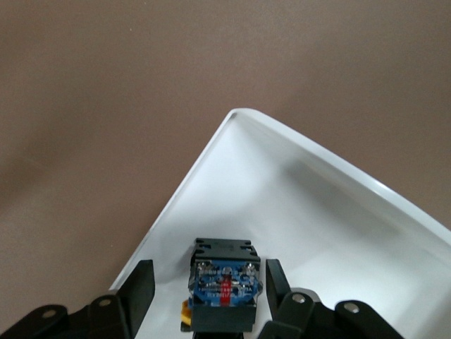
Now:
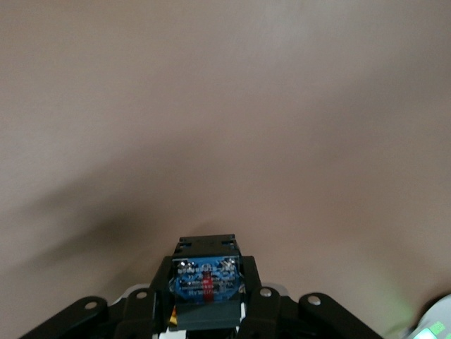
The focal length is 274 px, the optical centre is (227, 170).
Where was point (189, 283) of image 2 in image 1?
moved
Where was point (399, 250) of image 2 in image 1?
out of view
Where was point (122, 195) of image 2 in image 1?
[156, 71]
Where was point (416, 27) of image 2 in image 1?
out of view
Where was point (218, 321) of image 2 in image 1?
moved
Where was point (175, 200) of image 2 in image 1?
[240, 64]
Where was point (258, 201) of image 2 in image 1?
[367, 44]
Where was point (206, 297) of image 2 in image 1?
moved
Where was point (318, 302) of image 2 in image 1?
on the gripper
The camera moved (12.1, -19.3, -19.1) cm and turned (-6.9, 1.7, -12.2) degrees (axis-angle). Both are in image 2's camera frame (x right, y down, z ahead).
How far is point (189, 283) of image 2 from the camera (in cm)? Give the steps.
Match in image 1: it moved, so can't triangulate
Depth ≈ 13.6 cm
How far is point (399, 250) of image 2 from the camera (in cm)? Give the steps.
Match in image 1: out of view, so can't triangulate
Depth ≈ 52.7 cm
